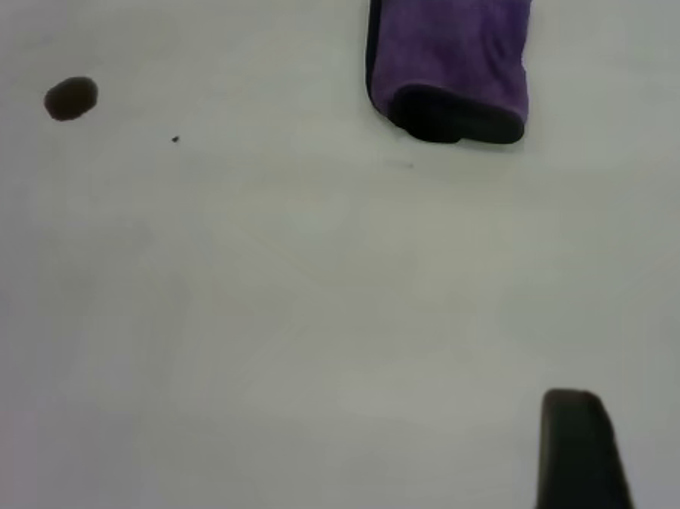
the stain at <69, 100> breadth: 3 cm
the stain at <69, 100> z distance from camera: 60 cm
